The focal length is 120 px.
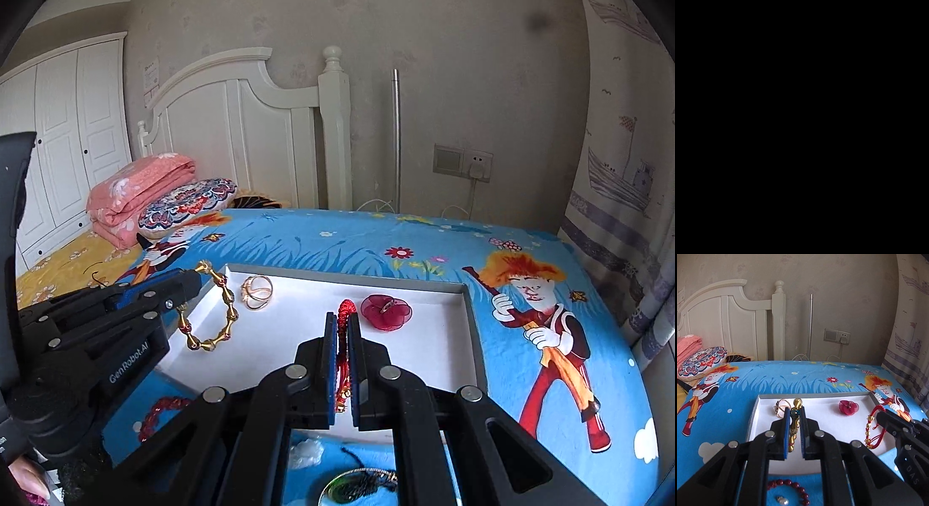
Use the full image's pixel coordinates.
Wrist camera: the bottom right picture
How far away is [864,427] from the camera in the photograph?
223 millimetres

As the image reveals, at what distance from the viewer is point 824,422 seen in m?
0.234

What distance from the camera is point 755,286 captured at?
584 mm

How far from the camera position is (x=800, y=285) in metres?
0.573

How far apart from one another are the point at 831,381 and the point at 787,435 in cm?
31.1

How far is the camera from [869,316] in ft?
2.024

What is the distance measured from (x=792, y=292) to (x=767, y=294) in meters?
0.170

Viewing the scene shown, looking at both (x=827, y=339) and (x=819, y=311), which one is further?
(x=827, y=339)

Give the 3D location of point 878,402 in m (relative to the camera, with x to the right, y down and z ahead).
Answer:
(0.189, 0.055, 0.249)

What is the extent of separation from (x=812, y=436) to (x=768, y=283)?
2.859 ft

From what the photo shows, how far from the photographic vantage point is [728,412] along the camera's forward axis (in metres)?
0.232

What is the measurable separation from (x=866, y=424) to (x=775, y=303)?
2.395 ft

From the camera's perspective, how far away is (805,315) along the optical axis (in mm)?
680

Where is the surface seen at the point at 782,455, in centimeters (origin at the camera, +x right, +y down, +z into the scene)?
(-1.2, 4.8, 6.4)

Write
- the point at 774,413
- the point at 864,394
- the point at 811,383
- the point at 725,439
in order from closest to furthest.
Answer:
the point at 725,439, the point at 774,413, the point at 864,394, the point at 811,383

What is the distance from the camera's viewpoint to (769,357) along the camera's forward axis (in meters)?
0.829

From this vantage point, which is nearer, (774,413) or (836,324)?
(774,413)
